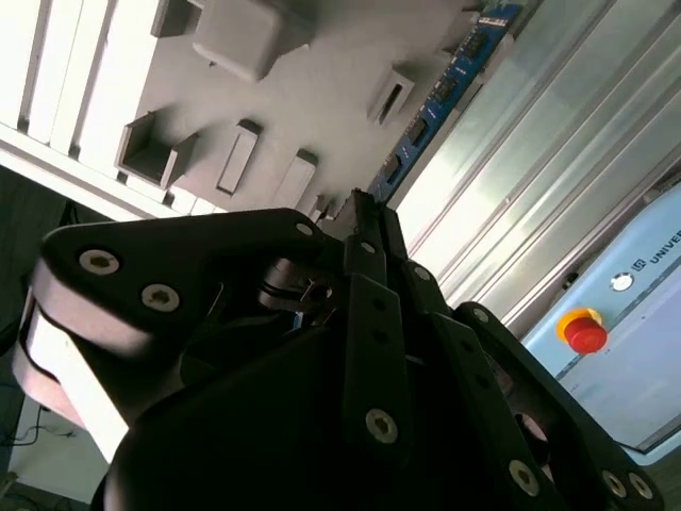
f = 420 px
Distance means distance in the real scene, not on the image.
How much is the distance from the spot at pixel (x=32, y=429) to the spot at pixel (x=79, y=440)? Round it. 0.2 m
Let me know the depth of the spot at pixel (x=17, y=257). Round it. 1.4 m
Work out which of the spot at pixel (x=36, y=425) and the spot at pixel (x=492, y=40) is closer to the camera. the spot at pixel (x=492, y=40)
